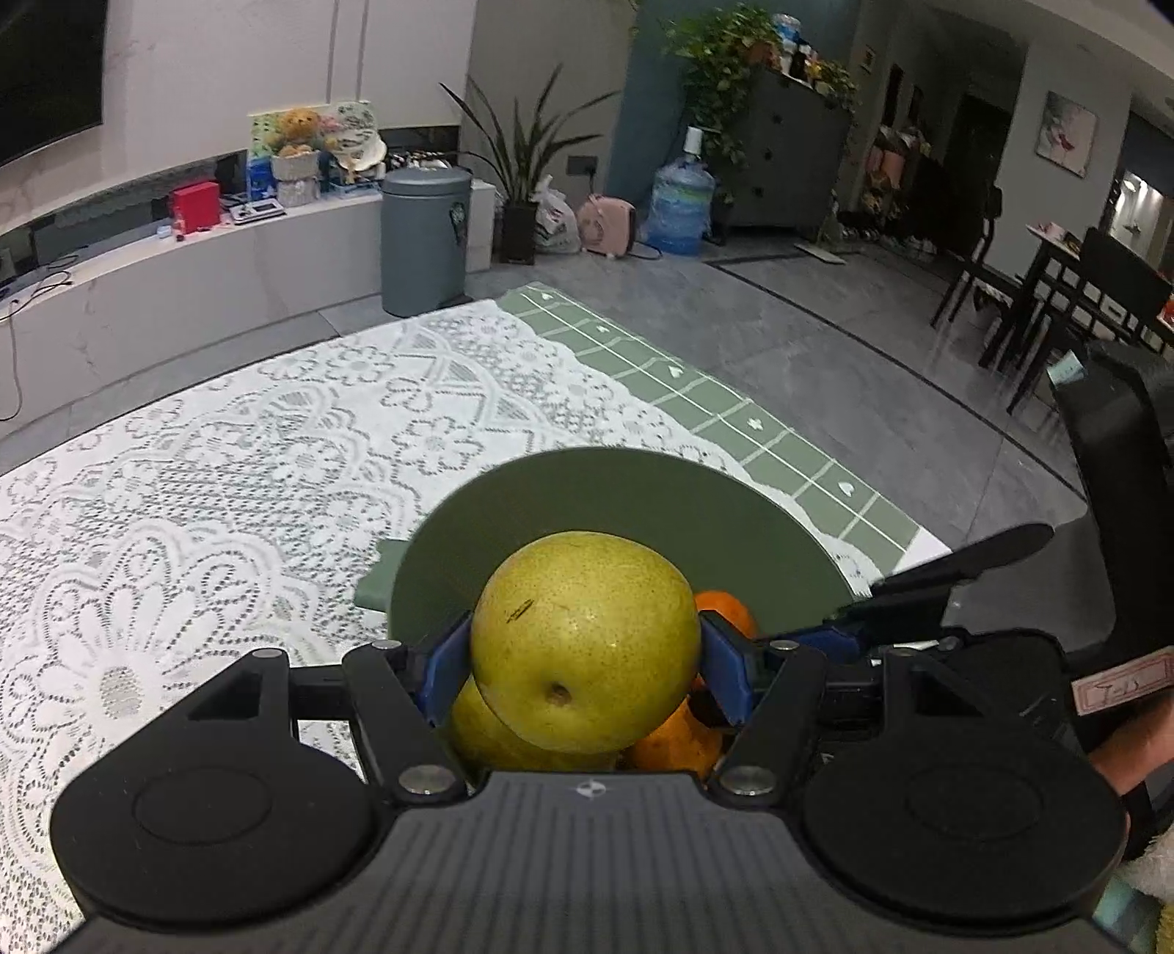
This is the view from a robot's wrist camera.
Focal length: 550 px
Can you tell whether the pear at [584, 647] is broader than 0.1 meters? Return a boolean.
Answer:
false
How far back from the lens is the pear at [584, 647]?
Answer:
0.114 meters
